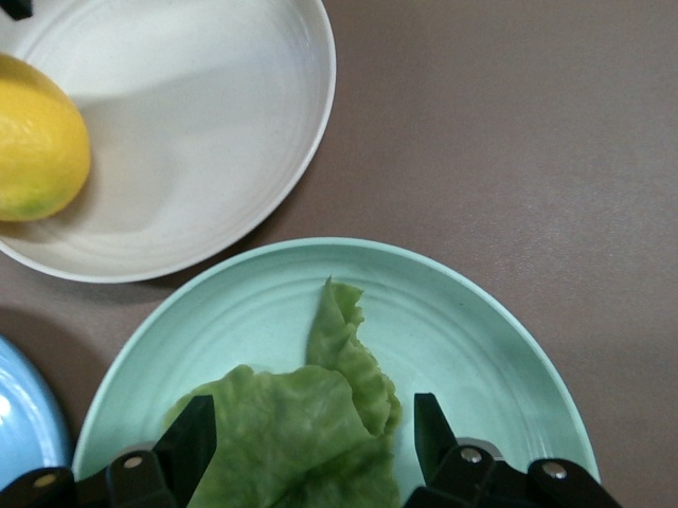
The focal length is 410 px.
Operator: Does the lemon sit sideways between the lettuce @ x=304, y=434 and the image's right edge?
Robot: no
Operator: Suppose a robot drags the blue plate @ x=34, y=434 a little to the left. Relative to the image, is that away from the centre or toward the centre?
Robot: away from the centre
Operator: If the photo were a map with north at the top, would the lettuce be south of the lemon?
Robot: yes
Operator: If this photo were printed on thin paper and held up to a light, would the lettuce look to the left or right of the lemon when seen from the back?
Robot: left
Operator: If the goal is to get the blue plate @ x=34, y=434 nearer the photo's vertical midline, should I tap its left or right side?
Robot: left
